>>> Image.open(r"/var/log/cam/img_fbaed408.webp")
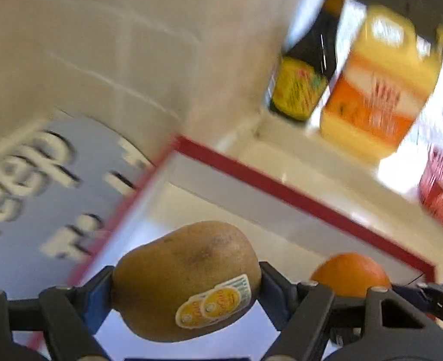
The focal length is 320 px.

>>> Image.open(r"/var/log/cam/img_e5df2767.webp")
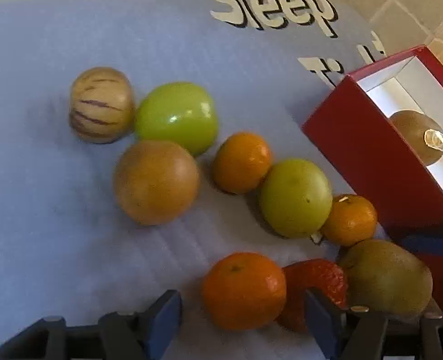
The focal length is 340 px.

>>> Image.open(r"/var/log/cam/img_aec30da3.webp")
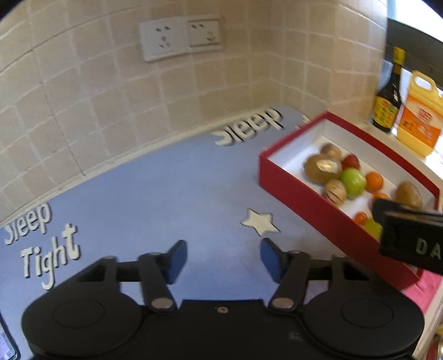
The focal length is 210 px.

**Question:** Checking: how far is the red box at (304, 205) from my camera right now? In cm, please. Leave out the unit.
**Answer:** 28.3

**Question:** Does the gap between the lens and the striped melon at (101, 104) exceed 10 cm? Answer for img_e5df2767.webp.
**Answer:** Yes.

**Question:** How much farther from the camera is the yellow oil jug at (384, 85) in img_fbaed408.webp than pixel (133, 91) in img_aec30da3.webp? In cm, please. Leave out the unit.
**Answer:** 7.5

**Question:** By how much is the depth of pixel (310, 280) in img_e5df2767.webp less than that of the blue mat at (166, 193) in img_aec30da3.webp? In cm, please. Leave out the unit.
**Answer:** 19.2

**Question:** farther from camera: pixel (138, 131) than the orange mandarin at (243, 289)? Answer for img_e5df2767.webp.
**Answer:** Yes.

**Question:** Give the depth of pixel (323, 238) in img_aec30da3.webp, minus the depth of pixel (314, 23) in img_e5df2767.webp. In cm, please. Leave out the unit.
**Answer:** -9.2

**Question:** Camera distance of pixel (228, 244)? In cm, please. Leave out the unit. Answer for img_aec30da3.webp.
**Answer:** 28.8

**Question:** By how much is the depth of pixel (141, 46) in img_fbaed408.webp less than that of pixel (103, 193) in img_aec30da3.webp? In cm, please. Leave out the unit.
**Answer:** 9.7

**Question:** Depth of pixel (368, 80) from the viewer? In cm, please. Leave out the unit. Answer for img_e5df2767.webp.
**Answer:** 27.8

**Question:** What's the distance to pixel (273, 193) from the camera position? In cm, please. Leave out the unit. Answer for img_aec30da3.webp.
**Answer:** 33.4

